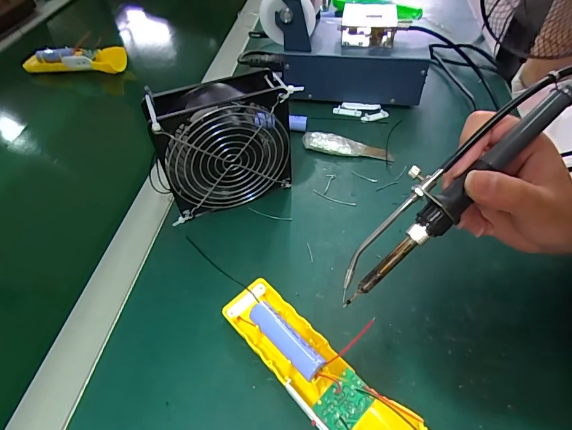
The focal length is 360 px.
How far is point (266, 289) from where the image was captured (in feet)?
1.00

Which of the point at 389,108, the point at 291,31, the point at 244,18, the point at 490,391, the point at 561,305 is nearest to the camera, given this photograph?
the point at 490,391

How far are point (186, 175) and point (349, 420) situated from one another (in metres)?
0.23

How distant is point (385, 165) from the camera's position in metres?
0.41

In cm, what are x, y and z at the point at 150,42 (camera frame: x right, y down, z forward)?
(-41.7, -53.3, 110.6)

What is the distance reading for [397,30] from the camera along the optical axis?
0.43 metres

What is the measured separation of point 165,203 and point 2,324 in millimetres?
613

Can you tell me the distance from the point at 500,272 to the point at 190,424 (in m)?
0.28

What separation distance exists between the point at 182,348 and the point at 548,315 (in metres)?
0.29

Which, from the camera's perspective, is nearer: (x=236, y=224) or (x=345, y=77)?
(x=236, y=224)

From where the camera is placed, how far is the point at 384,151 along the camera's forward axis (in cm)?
42.2

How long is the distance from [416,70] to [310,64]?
0.13 m

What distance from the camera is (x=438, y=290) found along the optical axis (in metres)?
0.31

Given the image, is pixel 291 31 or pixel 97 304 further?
pixel 291 31

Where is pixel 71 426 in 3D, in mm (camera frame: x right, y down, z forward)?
(-150, 147, 259)

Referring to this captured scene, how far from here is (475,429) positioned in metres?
0.25

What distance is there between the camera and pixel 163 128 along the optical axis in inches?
11.27

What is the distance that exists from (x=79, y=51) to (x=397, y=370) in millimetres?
626

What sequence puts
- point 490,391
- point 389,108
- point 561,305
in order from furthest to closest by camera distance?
point 389,108 > point 561,305 > point 490,391

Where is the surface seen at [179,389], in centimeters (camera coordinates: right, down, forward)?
(-7.9, 12.9, 27.3)

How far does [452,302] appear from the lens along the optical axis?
30.1cm

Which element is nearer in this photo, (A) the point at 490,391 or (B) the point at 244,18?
(A) the point at 490,391

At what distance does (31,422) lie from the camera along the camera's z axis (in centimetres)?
26.1
